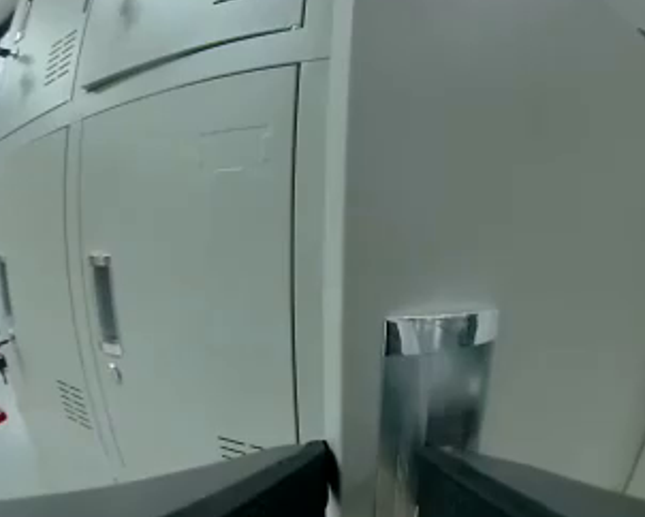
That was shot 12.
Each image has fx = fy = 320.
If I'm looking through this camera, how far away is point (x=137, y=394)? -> ~0.317m.
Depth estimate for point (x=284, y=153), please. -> ~0.231m.
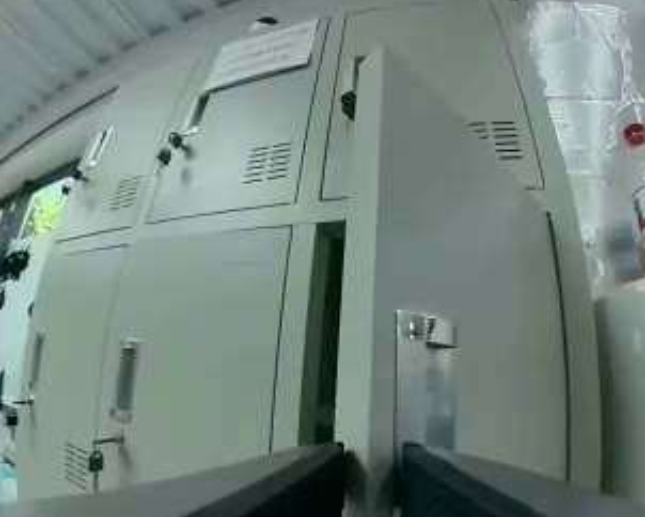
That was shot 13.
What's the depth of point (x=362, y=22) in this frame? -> ~0.508m.
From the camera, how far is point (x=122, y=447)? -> ~0.368m.
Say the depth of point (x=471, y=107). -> ~0.369m.
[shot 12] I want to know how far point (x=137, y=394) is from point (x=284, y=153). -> ~0.293m.
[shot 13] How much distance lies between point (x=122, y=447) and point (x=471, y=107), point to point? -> ~0.639m.
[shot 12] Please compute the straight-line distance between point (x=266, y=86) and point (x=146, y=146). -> ~0.128m.
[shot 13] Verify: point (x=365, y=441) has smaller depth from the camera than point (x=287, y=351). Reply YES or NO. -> YES.
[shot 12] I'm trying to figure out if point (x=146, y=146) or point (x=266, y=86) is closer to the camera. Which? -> Point (x=266, y=86).
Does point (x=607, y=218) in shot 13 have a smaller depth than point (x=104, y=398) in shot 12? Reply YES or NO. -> YES.
